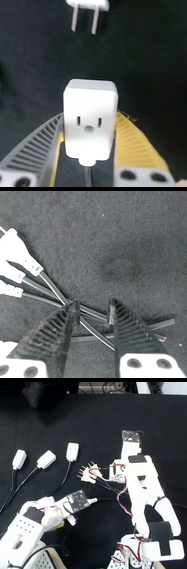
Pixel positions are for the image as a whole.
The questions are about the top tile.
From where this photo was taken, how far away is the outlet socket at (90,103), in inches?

Approx. 4.1 inches.

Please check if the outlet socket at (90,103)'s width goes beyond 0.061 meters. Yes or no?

No.

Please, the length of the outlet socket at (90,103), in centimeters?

Approx. 5.9 centimeters.

